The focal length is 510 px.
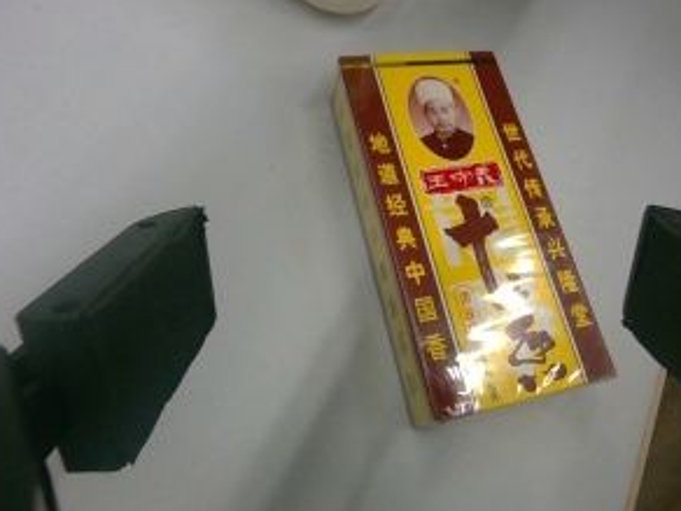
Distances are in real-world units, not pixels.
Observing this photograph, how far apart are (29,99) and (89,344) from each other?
13.9cm

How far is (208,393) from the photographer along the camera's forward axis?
14.6 centimetres

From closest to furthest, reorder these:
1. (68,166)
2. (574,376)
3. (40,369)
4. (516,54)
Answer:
(40,369) < (574,376) < (68,166) < (516,54)

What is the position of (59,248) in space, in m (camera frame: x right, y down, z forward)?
(-0.081, -0.002, 0.155)

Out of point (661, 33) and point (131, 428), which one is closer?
point (131, 428)

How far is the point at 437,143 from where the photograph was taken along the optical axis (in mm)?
162

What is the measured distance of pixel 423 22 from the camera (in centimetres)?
21.4

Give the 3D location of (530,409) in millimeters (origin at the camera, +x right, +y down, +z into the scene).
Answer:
(61, 49, 157)

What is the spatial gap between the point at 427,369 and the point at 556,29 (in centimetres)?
18.2

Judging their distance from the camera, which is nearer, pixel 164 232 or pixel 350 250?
pixel 164 232

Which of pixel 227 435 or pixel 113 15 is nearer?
pixel 227 435

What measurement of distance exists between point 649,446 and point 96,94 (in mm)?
219

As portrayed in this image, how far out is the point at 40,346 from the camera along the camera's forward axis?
68 millimetres

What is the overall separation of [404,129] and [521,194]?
1.70 inches

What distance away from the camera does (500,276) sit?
0.15 m

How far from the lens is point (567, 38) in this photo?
22.5cm

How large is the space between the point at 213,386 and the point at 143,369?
70 millimetres

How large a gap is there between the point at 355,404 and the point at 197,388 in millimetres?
45

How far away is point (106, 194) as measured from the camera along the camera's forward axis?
0.16 meters

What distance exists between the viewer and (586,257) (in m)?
0.18

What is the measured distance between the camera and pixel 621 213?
7.57 inches

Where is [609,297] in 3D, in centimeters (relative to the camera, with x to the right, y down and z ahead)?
(9.9, 1.5, 17.7)

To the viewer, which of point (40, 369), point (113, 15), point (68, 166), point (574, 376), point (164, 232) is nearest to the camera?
point (40, 369)
